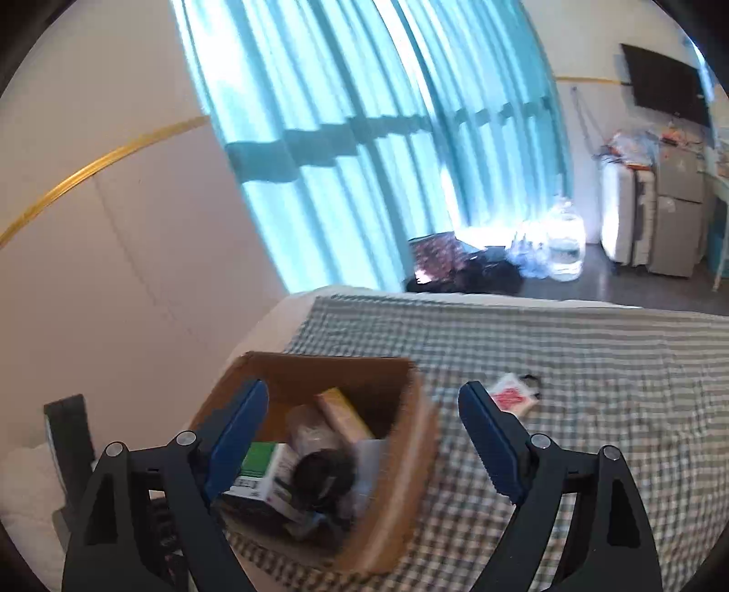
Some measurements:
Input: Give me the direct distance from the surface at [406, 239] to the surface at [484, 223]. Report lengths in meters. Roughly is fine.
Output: 0.9
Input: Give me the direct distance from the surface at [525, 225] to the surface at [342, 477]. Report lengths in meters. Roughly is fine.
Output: 1.7
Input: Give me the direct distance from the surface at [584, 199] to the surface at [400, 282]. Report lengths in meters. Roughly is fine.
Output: 1.3
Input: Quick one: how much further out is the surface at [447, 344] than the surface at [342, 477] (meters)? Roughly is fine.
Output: 0.2
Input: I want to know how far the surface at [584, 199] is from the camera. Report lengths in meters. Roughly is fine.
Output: 1.3
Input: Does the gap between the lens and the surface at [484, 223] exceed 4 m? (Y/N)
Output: N.
